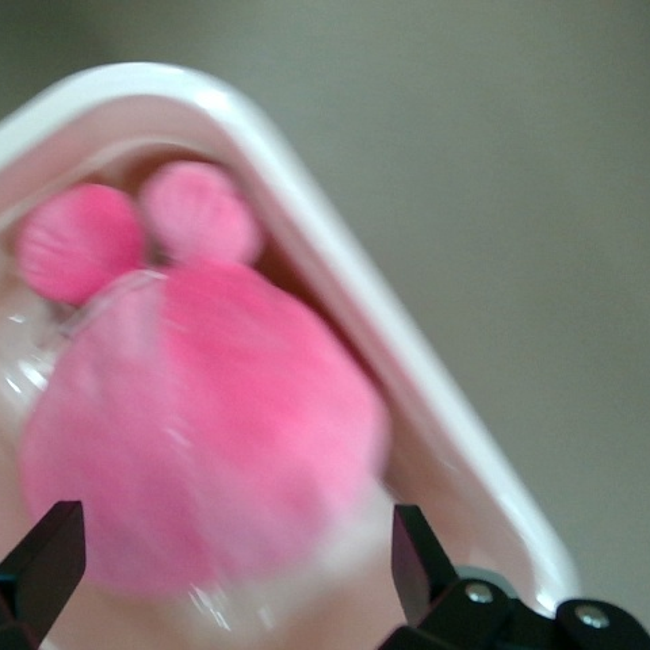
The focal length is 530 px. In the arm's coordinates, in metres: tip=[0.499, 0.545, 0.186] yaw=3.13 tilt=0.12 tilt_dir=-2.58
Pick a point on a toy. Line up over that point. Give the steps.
Toy: at (213, 425)
Where the gripper would land: (239, 484)
Offset right in the image ~ -0.009 m
Offset up in the image ~ 0.022 m
Image right, in the arm's axes = (cos(yaw), sin(yaw)) = (cos(3.13), sin(3.13)) = (-1.000, 0.012)
Image up, in the arm's axes = (-sin(yaw), cos(yaw)) = (-0.012, -1.000)
Move = offset right * image right + offset up * image up = -0.009 * (-1.000, 0.012) + 0.022 * (-0.012, -1.000) = (0.009, -0.022) m
Goal = tip + move = (0.499, 0.545) + (0.009, -0.022) = (0.508, 0.523) m
Distance to move = sqrt(0.009**2 + (-0.022)**2) = 0.024 m
Lined up to begin with (within 0.02 m)? 0.024 >= 0.02, so no
